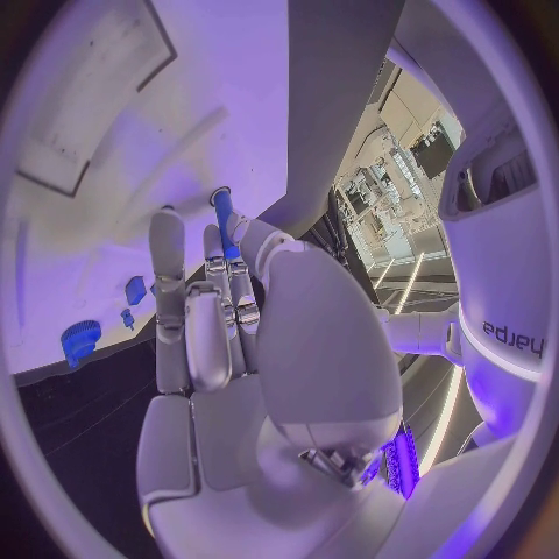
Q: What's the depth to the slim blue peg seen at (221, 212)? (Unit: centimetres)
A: 12.1cm.
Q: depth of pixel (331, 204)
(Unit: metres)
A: 0.593m.
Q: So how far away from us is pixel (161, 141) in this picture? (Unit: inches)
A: 2.4in.
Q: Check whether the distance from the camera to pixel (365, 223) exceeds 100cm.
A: Yes.
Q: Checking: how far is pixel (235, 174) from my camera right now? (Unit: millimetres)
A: 130mm.
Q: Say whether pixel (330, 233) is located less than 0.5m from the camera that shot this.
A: No.
